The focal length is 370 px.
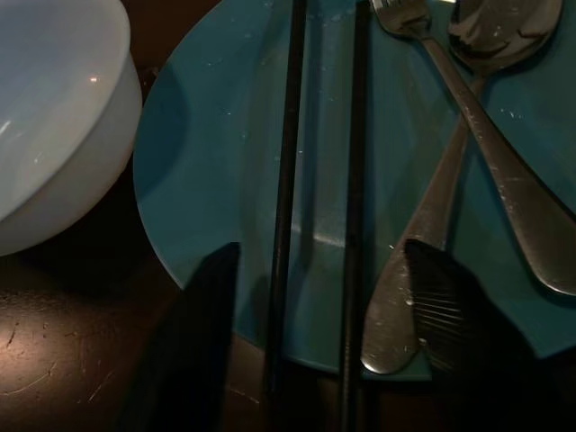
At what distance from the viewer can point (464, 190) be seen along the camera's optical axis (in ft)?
0.385

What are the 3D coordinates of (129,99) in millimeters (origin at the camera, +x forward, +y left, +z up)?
(141, 61, 43)

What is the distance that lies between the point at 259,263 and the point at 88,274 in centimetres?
7.1

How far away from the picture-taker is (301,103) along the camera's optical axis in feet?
0.482

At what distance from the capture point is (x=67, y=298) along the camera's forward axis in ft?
0.454

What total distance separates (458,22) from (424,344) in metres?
0.118

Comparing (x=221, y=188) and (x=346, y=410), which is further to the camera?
(x=221, y=188)

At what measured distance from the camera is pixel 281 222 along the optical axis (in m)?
0.123

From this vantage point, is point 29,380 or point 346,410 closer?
point 346,410

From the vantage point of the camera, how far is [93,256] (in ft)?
0.474

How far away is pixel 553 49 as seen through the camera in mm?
129

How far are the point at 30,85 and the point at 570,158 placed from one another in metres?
0.233

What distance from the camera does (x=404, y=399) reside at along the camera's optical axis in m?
0.101

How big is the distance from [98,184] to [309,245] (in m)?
0.082

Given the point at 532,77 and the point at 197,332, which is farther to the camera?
the point at 532,77

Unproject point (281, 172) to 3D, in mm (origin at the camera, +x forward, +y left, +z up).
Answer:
(132, 2, 14)

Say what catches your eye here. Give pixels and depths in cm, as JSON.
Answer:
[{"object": "spoon", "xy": [440, 197], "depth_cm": 11.7}, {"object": "fork", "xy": [490, 145], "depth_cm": 11.7}]

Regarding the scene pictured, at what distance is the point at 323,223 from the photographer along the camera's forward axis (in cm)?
12.4
